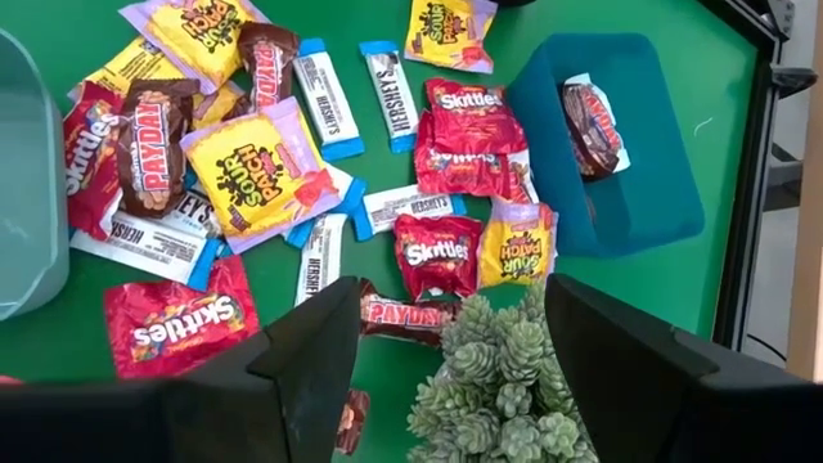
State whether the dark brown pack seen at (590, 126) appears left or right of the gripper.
right
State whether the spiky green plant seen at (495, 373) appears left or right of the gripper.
right
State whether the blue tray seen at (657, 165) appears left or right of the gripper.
right
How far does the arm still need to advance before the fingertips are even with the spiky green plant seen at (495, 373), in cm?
~9.2cm
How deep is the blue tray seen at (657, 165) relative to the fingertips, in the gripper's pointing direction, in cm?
~28.6cm
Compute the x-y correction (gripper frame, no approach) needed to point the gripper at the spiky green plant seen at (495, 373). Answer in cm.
right 3.7cm, then down 9.8cm
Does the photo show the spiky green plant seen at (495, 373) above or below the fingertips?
below
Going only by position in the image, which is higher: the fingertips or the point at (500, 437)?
the fingertips
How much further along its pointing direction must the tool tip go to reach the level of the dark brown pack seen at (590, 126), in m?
~0.285m
